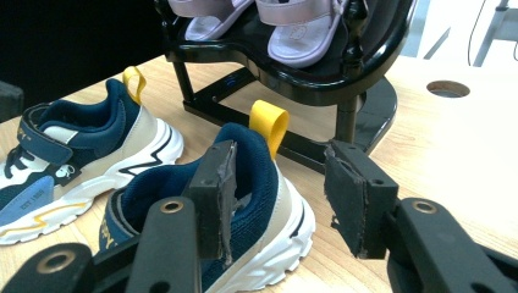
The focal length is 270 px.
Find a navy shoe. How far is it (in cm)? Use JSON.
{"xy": [91, 144], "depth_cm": 24.1}
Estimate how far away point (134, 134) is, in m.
0.265
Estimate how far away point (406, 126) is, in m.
0.309
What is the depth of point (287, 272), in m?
0.197
